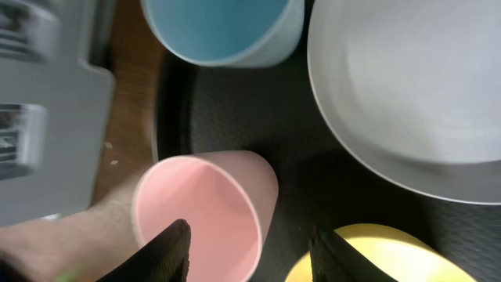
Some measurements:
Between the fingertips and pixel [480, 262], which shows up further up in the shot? The fingertips.
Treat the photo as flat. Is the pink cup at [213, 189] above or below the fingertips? Above.
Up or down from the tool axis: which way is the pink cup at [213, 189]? Down.
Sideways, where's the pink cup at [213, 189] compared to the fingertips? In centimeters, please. 2.5 cm to the left.
